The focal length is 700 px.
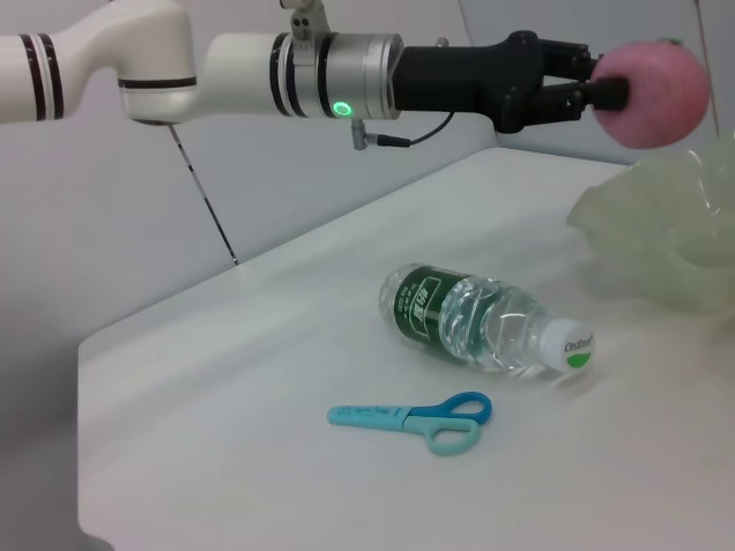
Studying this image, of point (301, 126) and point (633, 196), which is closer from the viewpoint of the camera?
point (633, 196)

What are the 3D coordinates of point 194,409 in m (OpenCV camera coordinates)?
(-0.143, 0.111, 0.585)

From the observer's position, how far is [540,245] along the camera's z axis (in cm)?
64.2

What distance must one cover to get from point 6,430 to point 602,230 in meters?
0.708

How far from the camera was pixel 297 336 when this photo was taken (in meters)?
0.643

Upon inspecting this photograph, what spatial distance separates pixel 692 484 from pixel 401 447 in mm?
170

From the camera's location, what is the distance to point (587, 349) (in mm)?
420

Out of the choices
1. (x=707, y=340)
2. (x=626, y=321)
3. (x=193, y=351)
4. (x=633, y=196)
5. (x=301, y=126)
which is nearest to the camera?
(x=707, y=340)

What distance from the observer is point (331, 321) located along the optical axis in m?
0.647

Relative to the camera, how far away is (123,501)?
498 mm

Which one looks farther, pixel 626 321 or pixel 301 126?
pixel 301 126

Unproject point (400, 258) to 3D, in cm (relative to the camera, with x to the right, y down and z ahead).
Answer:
(3.4, -1.8, 72.8)

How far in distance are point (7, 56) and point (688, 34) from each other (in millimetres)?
518

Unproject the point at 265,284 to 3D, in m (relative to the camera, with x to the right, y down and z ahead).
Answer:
(-0.116, 0.010, 0.794)

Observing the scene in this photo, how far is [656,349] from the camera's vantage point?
44.4cm

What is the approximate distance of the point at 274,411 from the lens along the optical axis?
0.537 m

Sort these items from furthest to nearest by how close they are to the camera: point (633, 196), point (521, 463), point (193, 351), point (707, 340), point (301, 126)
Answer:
point (301, 126) → point (193, 351) → point (633, 196) → point (707, 340) → point (521, 463)

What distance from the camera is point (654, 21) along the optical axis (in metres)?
0.614

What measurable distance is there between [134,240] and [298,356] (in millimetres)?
336

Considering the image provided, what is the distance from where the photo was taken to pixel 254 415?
54.2cm

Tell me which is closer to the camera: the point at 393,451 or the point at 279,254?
the point at 393,451

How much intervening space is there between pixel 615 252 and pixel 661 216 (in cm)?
9.3

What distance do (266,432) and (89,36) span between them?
299mm
